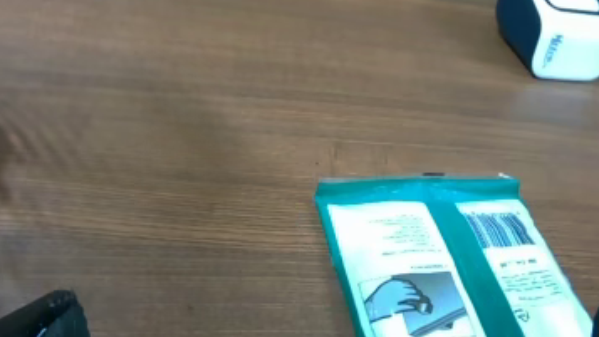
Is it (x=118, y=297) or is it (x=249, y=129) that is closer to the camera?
(x=118, y=297)

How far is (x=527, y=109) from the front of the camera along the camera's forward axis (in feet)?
1.52

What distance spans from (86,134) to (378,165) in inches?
7.55

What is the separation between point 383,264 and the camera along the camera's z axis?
304mm

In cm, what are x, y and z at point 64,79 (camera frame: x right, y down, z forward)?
(-16.5, -6.3, 39.7)

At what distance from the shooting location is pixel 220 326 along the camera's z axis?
10.74 inches

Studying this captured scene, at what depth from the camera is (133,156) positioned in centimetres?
35.1

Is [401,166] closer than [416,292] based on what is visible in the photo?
No

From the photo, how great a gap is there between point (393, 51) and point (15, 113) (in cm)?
31.2

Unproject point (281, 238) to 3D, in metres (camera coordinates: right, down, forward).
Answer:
(-0.010, 0.040, 0.317)

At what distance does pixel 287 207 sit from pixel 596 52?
0.36 metres

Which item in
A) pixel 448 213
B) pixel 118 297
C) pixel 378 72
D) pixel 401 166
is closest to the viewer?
pixel 118 297

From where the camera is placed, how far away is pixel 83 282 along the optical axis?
281mm

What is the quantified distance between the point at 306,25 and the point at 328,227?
25.4cm

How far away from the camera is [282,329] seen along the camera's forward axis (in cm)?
27.5

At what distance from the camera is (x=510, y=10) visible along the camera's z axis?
53.2 centimetres

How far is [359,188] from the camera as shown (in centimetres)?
34.5

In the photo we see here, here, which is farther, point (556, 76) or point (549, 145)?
point (556, 76)

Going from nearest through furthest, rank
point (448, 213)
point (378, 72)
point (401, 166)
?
point (448, 213), point (401, 166), point (378, 72)

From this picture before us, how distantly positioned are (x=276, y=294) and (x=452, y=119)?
0.732 ft

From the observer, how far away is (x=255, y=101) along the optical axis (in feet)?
1.35

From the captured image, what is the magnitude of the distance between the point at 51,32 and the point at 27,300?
24.8cm

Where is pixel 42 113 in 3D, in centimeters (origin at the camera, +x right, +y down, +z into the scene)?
(-16.6, -3.7, 36.8)
